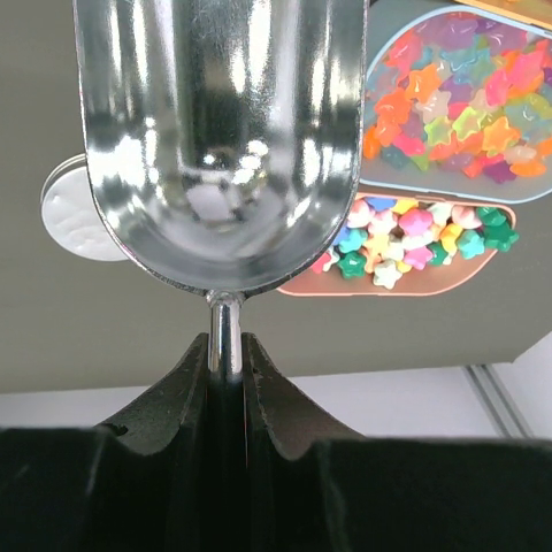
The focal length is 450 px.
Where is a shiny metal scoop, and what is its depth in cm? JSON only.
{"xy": [222, 104], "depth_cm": 9.5}
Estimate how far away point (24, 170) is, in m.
0.268
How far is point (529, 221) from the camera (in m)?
0.405
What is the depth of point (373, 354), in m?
0.550
